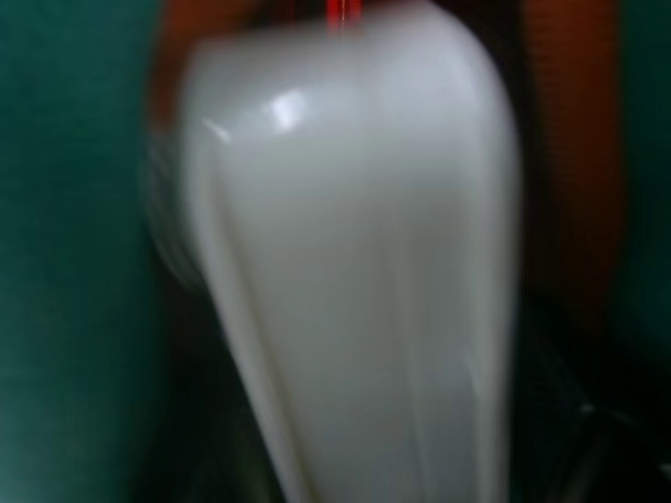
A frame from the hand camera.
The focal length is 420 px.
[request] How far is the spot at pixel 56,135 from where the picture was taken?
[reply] 5.6 centimetres
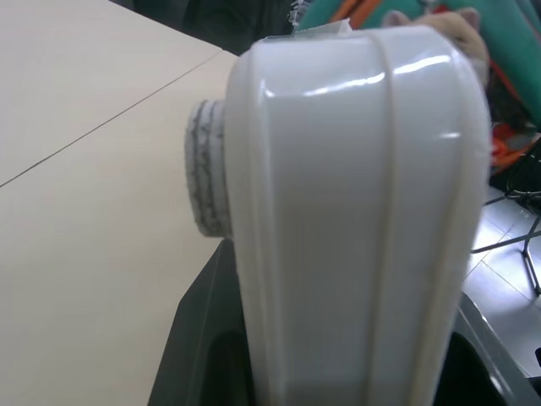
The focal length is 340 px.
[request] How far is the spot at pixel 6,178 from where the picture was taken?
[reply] 27.8 centimetres
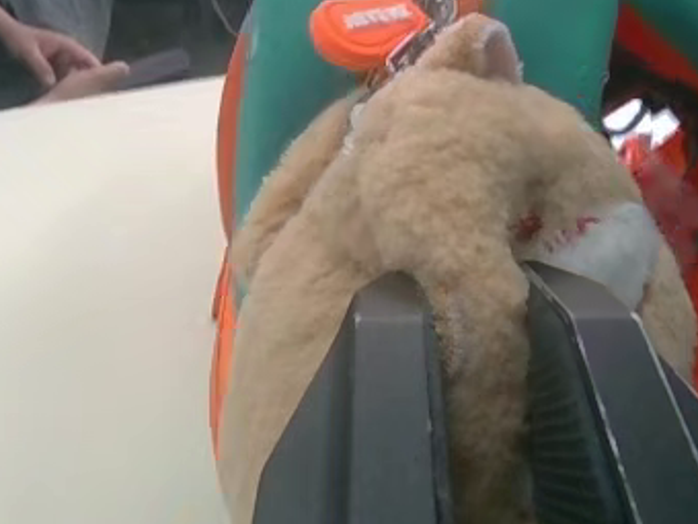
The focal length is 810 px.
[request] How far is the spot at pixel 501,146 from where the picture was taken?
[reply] 9.7 centimetres
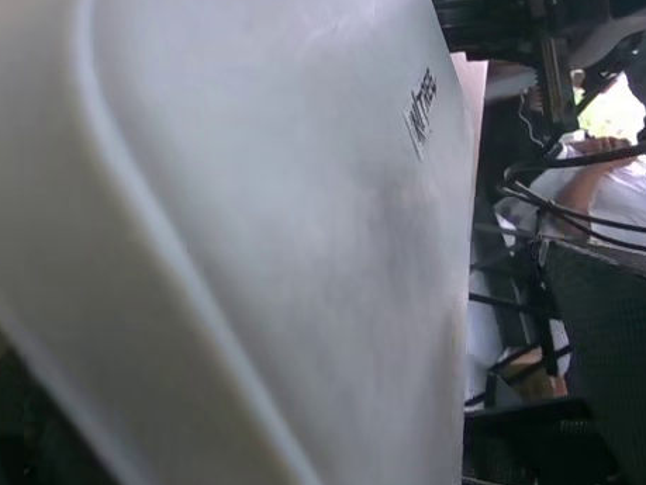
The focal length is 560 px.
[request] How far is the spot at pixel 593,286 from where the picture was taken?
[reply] 8.3 centimetres
